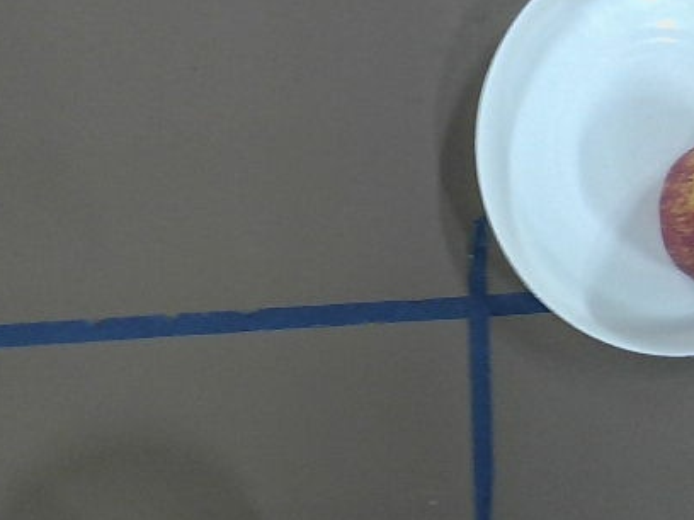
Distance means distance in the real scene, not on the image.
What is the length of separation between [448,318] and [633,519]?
0.418 ft

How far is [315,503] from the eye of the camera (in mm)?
349

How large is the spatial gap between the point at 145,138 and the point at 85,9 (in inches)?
2.37

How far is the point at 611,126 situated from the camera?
1.160 feet

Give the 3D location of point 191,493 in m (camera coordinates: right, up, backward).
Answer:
(-0.067, -0.101, -0.345)

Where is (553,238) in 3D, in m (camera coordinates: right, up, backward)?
(0.093, 0.010, -0.350)

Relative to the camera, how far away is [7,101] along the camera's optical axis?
0.340m

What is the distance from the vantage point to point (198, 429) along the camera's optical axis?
345mm

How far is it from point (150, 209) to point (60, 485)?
0.123m

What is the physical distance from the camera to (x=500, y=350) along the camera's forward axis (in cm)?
35.6

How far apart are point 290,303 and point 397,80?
0.110 m

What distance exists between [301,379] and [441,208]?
9.9 cm

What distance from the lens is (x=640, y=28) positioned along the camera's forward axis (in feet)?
1.162

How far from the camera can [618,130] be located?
0.354m

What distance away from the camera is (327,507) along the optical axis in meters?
0.349

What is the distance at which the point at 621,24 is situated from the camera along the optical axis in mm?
353

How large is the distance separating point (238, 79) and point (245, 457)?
6.52 inches

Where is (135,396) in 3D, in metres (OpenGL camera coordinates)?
(-0.091, -0.059, -0.343)
